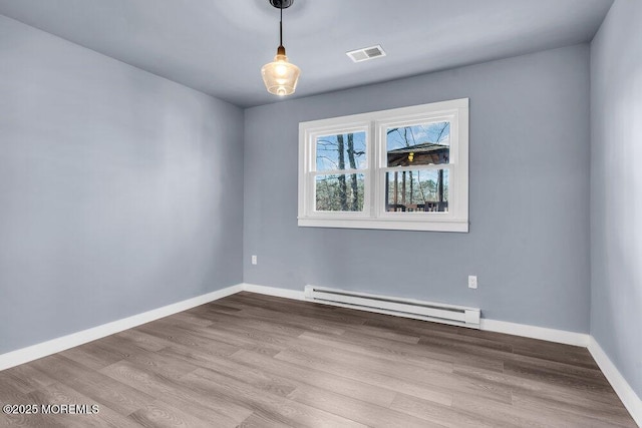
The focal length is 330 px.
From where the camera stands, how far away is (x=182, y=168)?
377cm

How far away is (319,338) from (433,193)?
186 centimetres

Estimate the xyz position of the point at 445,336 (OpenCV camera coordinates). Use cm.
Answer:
(113, 111, 300)

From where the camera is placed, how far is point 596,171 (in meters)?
2.59

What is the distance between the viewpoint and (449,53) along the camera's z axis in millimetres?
2969

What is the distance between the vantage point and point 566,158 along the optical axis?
283 centimetres

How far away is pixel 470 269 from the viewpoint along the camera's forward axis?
3.22 metres

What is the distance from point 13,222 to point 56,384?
121 centimetres

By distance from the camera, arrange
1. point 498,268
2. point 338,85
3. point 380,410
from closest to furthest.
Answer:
point 380,410 < point 498,268 < point 338,85

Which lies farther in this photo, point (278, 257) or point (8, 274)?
point (278, 257)

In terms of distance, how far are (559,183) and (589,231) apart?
452mm

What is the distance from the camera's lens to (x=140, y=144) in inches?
131

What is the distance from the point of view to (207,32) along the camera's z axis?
2.61 metres

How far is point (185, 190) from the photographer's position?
150 inches

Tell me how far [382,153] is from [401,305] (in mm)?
1672

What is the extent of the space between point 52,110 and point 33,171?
52cm

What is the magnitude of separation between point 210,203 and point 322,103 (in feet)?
6.13

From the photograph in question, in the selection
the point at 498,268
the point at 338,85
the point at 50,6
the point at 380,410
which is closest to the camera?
the point at 380,410

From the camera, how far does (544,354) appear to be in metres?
2.63

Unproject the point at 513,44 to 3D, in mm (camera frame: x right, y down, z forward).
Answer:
(1632, -1440, 2805)

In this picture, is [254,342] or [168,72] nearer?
[254,342]

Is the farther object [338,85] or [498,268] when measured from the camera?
[338,85]

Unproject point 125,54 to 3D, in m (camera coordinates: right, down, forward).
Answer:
(-1.77, -1.45, 3.00)
